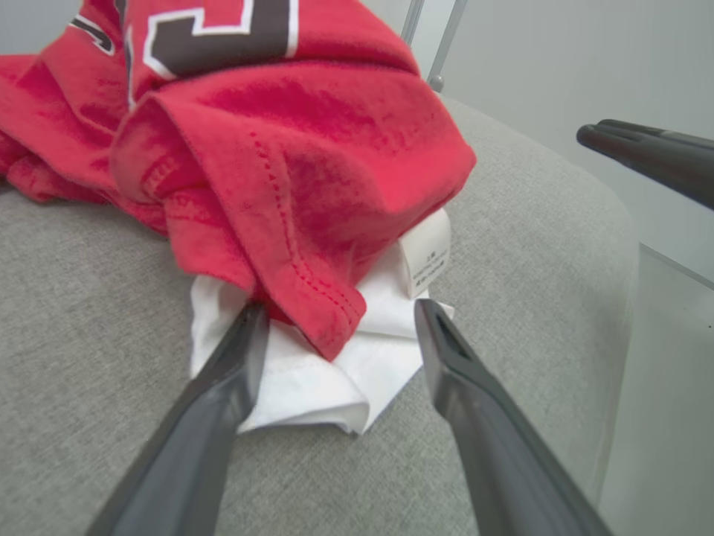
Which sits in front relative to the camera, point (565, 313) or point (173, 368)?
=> Point (173, 368)
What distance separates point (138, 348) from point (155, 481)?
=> About 77 millimetres
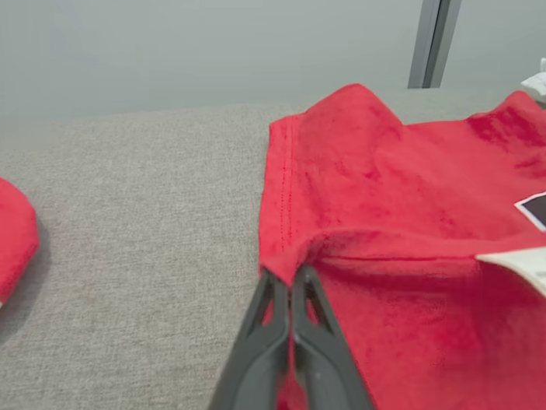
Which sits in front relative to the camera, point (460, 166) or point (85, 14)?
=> Point (460, 166)
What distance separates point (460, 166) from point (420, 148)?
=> About 29 millimetres
